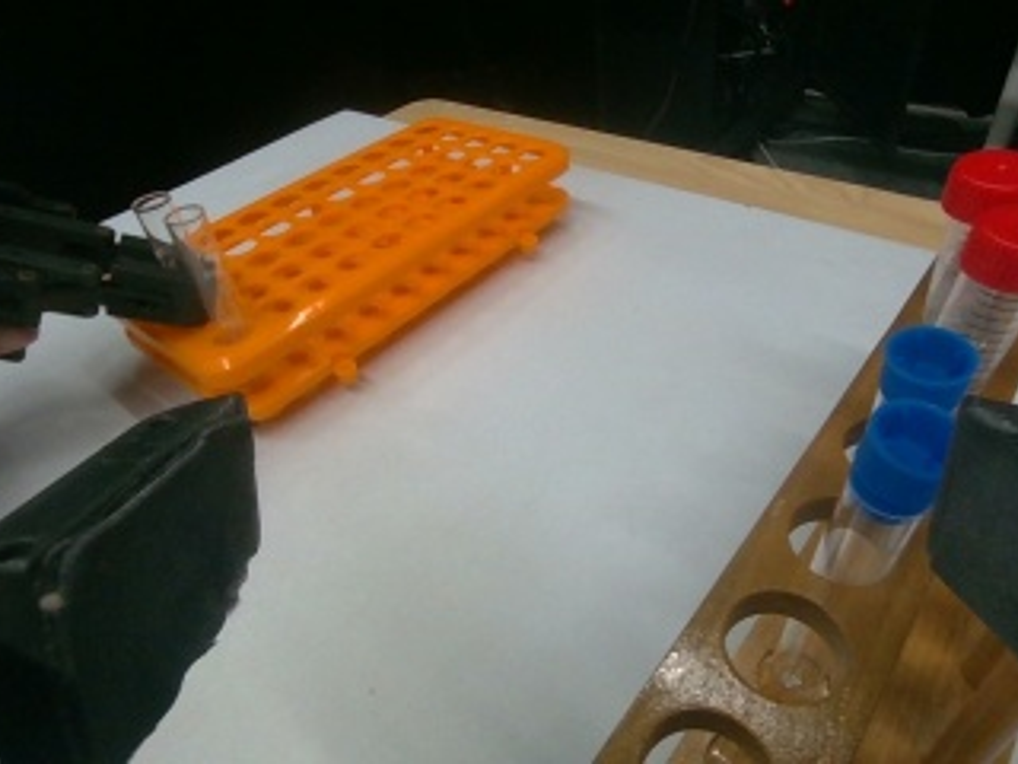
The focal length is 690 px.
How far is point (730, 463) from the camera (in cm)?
27.5
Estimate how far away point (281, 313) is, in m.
0.316
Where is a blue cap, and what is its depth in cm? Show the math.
Pixel: (908, 434)
Edges: (883, 521), (917, 402)
Apparent size = sqrt((917 - 883)**2 + (521 - 402)**2) = 124 px
Real size ~ 2.1 cm
Depth = focal length * real size / apparent size = 690 * 2.1 / 124 = 11.7 cm
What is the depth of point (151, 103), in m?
1.019
